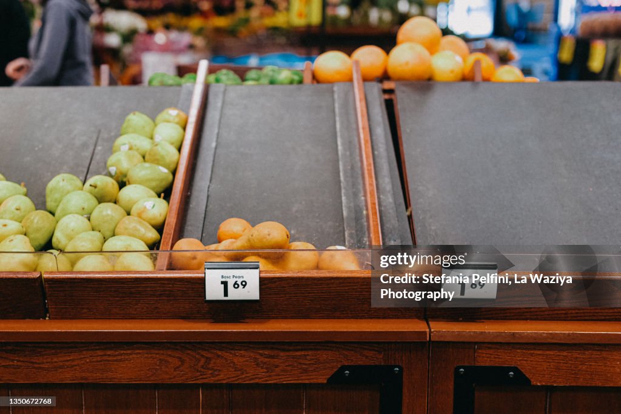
Comparing how far the surface at 393,319 and the surface at 100,154 are from the camera, the nearer is the surface at 393,319.
The camera sees the orange fruit located at 409,62 at a depth of 4.9 feet.
Comparing the surface at 282,180 and the citrus fruit in background located at 420,33, the more distant object is the citrus fruit in background located at 420,33.
Seen from the camera, the dark gray empty shelf located at 280,163 lies at a depth of 4.4 feet.
Of the green pear located at 150,177 and the surface at 500,290, the more remote from the camera is the green pear located at 150,177.
